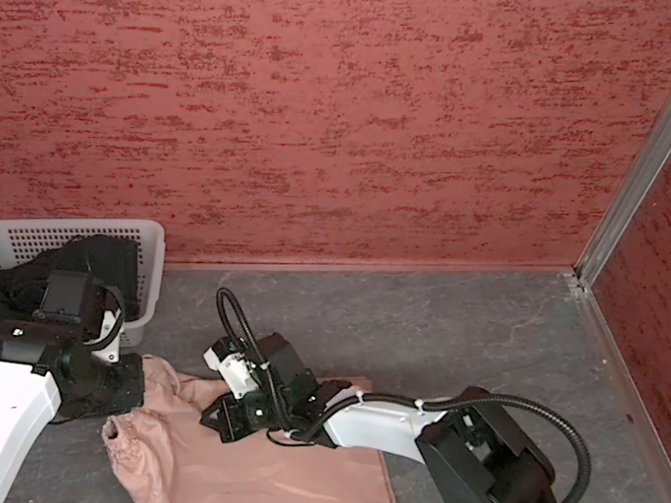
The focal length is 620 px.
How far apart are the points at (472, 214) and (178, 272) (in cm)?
58.0
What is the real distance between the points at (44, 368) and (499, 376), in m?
0.810
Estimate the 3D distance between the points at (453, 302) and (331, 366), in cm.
28.6
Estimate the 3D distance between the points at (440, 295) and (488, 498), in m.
0.681
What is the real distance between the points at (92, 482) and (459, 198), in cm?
80.4
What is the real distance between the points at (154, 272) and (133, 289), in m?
0.067
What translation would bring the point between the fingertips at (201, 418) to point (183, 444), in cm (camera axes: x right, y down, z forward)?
-2.5, 3.7, -2.2
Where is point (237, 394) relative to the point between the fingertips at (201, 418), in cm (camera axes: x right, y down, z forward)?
6.0, -4.6, -7.9
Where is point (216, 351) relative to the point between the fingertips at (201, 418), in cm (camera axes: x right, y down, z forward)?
2.8, -10.6, -5.2
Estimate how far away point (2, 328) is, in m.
0.567
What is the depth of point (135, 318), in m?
1.012
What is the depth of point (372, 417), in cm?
67.6
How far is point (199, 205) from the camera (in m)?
1.152
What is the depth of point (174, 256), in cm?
126.0
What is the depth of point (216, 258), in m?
1.276
